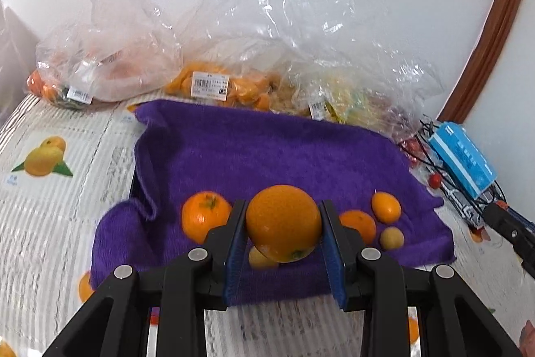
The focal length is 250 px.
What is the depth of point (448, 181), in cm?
38.2
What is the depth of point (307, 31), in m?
0.199
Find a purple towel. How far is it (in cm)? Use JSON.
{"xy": [270, 153], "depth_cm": 31.3}
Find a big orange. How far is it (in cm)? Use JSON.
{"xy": [282, 222], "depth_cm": 9.5}
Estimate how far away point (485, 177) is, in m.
0.346
